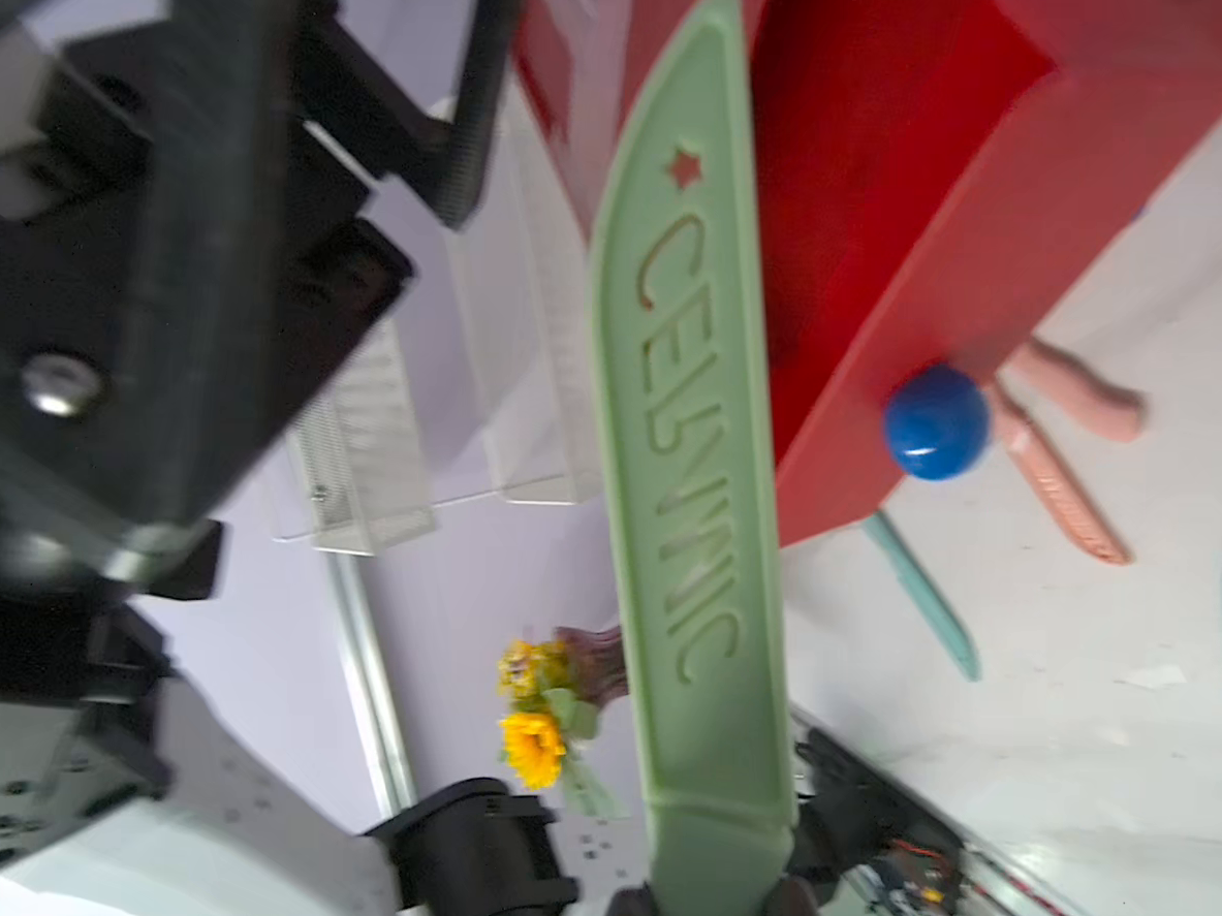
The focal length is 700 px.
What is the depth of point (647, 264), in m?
0.090
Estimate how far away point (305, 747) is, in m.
0.696
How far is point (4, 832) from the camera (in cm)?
21.6
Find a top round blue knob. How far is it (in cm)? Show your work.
Location: (939, 415)
Edges: (909, 382), (966, 468)
Size in pixels = sqrt((966 - 909)^2 + (468 - 382)^2) = 103 px
True size ≈ 2.8 cm
Depth = focal length * true size / size in pixels = 700 * 2.8 / 103 = 19.0 cm
